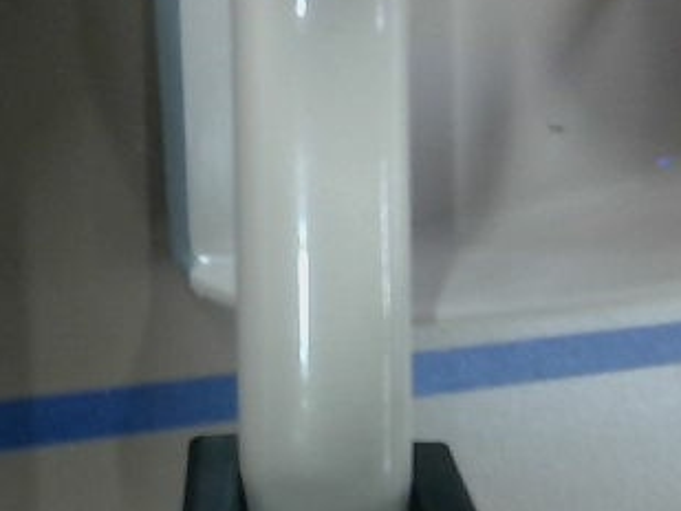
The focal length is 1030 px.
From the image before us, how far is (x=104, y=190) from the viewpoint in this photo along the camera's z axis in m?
0.179

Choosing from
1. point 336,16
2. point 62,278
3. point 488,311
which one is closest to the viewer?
point 336,16

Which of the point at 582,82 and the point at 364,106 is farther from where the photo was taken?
the point at 582,82

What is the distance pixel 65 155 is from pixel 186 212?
0.94 inches

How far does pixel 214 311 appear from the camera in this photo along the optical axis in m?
0.190

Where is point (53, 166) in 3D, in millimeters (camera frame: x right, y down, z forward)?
(-49, -15, 175)

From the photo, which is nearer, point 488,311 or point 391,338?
point 391,338

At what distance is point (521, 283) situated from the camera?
0.695 ft

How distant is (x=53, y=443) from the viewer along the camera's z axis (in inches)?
7.13

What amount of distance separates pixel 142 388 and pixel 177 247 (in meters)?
0.027

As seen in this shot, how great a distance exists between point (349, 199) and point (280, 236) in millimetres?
10

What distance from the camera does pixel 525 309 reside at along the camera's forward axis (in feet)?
0.700

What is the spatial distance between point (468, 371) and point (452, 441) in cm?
1.5

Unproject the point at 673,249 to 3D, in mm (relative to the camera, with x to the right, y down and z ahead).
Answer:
(70, -1, 224)

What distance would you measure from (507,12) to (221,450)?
0.346 feet

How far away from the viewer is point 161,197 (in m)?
0.183

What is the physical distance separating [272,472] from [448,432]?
8.2 cm

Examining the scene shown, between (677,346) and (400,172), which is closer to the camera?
(400,172)

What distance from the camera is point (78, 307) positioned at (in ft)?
0.590

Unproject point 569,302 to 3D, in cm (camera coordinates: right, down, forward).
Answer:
(4.7, 1.0, 21.7)

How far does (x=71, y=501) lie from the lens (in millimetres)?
184

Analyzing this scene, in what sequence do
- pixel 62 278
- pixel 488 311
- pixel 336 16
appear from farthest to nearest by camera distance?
pixel 488 311 → pixel 62 278 → pixel 336 16

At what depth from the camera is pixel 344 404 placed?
0.135 m
